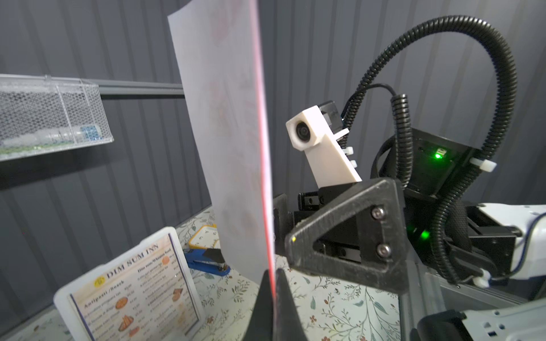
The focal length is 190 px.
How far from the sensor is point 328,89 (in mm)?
541

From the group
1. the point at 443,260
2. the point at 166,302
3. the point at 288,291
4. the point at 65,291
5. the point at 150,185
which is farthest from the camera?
the point at 150,185

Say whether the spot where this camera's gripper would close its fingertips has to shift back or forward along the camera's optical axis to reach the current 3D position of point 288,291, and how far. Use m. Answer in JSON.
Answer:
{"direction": "back", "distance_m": 0.018}

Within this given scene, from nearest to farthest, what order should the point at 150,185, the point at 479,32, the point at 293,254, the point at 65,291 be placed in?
the point at 293,254 → the point at 479,32 → the point at 65,291 → the point at 150,185

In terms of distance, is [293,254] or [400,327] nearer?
[293,254]

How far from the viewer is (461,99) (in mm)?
416

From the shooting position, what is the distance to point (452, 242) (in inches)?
7.56

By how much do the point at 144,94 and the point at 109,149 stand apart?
17.4 cm

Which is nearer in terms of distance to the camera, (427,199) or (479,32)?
(479,32)

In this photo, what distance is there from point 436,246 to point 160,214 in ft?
2.441

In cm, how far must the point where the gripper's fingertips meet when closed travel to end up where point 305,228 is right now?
2.9

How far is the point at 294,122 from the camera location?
6.94 inches

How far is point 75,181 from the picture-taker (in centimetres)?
46.3

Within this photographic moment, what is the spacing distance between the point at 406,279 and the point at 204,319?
0.451 meters

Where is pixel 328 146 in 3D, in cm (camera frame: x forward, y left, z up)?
(17.2, -5.0, 2.0)

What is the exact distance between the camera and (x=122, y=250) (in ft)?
1.925

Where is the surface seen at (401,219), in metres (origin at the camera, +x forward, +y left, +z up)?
(0.119, -0.080, -0.029)

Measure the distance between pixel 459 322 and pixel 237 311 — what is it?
1.323 feet

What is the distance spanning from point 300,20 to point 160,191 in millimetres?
663

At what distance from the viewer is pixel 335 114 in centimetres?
17.7

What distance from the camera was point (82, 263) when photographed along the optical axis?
504mm

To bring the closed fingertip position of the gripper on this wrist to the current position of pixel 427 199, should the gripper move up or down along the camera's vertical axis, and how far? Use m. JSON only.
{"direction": "up", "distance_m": 0.024}

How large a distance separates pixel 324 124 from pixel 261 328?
147 mm

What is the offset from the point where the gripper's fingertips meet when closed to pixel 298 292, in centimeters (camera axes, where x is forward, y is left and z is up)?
(38.7, -6.4, -23.9)

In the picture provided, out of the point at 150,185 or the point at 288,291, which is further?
the point at 150,185

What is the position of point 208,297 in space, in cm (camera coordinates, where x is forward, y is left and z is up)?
(46.8, 15.9, -29.2)

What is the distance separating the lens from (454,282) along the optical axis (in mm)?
187
